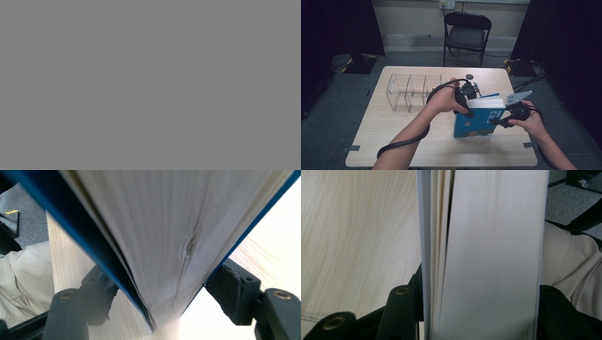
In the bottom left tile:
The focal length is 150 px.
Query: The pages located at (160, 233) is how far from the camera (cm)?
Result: roughly 4.9 cm
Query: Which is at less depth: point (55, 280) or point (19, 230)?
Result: point (55, 280)
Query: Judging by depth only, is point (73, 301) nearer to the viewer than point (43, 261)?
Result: yes
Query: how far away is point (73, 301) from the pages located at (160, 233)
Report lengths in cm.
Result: roughly 4.5 cm
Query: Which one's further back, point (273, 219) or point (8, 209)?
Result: point (8, 209)
